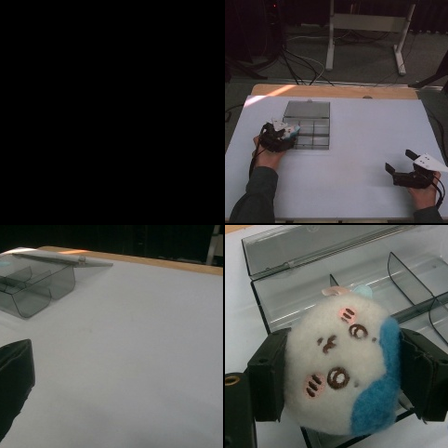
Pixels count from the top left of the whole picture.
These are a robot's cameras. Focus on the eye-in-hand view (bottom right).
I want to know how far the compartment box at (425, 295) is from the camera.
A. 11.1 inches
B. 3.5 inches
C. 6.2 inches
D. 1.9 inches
C.
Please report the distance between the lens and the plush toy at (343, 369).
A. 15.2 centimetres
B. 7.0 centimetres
B.
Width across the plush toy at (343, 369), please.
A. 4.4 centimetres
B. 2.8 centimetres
A.
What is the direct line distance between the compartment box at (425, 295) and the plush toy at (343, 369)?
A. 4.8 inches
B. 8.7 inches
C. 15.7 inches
A.
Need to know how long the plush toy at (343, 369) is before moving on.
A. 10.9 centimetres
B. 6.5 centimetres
B.
